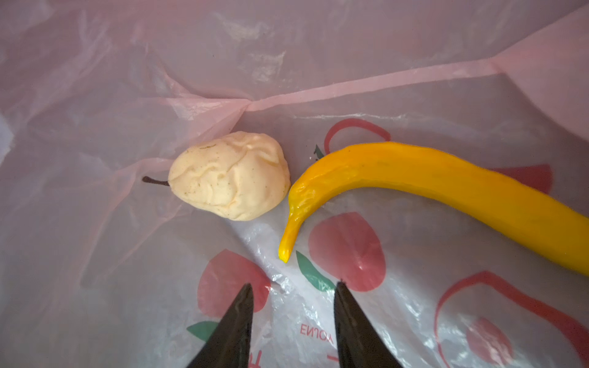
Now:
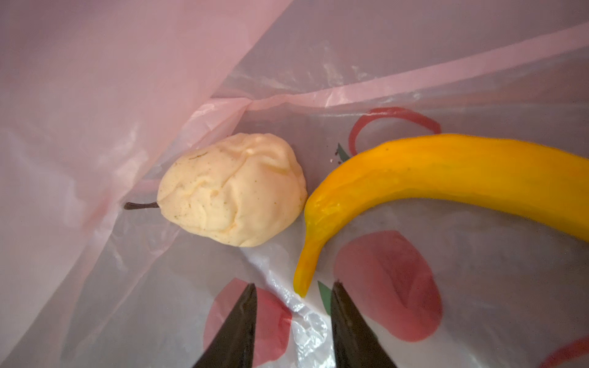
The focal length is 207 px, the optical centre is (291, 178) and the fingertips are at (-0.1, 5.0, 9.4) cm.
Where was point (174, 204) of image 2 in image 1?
[184, 183]
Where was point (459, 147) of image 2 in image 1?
[395, 151]
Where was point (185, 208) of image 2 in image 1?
[194, 186]
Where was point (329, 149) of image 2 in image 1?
[308, 149]
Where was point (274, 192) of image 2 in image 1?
[266, 179]
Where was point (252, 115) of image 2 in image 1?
[250, 115]
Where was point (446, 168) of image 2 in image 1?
[386, 165]
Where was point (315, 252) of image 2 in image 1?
[295, 229]
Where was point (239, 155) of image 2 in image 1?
[241, 149]
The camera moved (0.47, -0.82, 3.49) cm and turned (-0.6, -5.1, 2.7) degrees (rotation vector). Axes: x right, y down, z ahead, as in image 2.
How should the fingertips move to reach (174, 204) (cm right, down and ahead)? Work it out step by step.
In image 1: (184, 183)
Lens distortion: small
Corrected for the turn = (184, 183) rotated by (0.6, 5.1, -2.7) degrees = (207, 185)
Parallax in x = 207 - 174 = 33 px
Pixels from centre = 207 - 291 = -84 px
Depth = (focal length * move right - pixels from centre * move ahead) / parallax = (207 * 0.47 - (-84) * 3.49) / 33 = (97.29 - (-293.16)) / 33 = 390.45 / 33 = 11.8 cm
Right of the camera = (x - centre x) * depth / focal length = (174 - 291) * 11.8 / 207 = -6.7 cm
Down from the camera = (y - centre y) * depth / focal length = (204 - 178) * 11.8 / 207 = 1.5 cm
Offset = (right, down, depth) - fingertips = (-6.7, 1.5, 11.8) - (-0.1, 5.0, 9.4) = (-6.6, -3.5, 2.4) cm
Between the fingers? no
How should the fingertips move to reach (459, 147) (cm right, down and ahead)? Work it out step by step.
In image 1: (395, 151)
Lens distortion: small
Corrected for the turn = (395, 151) rotated by (0.6, 5.1, -2.7) degrees = (418, 142)
Parallax in x = 418 - 459 = -41 px
Pixels from centre = 418 - 291 = 127 px
Depth = (focal length * move right - pixels from centre * move ahead) / parallax = (207 * 0.47 - 127 * 3.49) / (-41) = (97.29 - 443.23) / (-41) = -345.94 / (-41) = 8.4 cm
Right of the camera = (x - centre x) * depth / focal length = (459 - 291) * 8.4 / 207 = 6.8 cm
Down from the camera = (y - centre y) * depth / focal length = (147 - 178) * 8.4 / 207 = -1.3 cm
Offset = (right, down, depth) - fingertips = (6.8, -1.3, 8.4) - (-0.1, 5.0, 9.4) = (6.9, -6.3, -1.0) cm
Between the fingers? no
